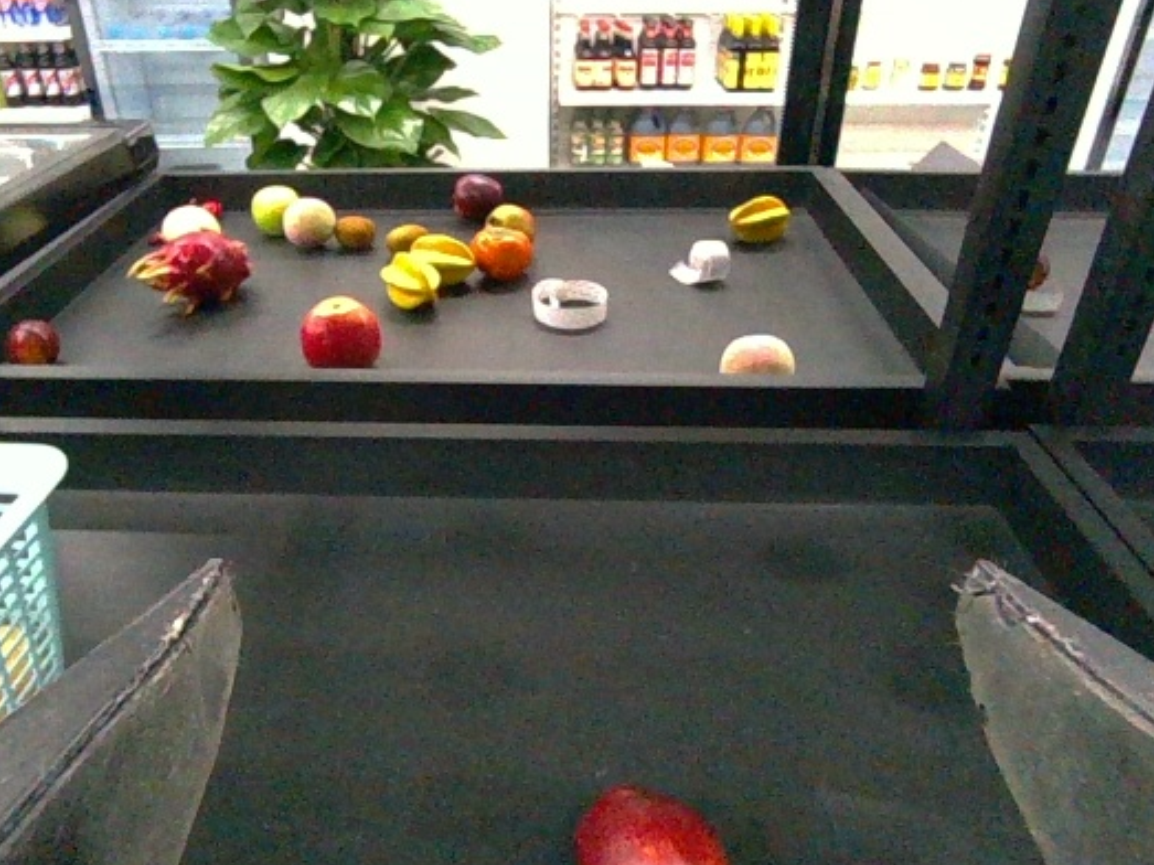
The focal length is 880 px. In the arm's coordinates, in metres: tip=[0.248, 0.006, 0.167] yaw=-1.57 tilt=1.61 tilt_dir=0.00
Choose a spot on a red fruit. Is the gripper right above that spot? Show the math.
Red fruit: pixel (649, 850)
Spot straight below the gripper: below the picture
Error right in the picture ≈ 0.058 m
Error up in the picture ≈ 0.223 m
Picture right, in the arm's axes = (cos(yaw), sin(yaw)) = (cos(-1.57), sin(-1.57)) = (0.001, -1.000)
Picture up, in the arm's axes = (-sin(yaw), cos(yaw)) = (1.000, 0.001)
Move = error right · picture right + error up · picture up = 0.058 · (0.001, -1.000) + 0.223 · (1.000, 0.001) = (0.223, -0.058) m
Goal = tip + move = (0.248, 0.006) + (0.223, -0.058) = (0.471, -0.052) m
Length of the move = √(0.223² + (-0.058)²) = 0.230 m
Lined up (within 0.02 m)? 0.230 ≥ 0.02, so no
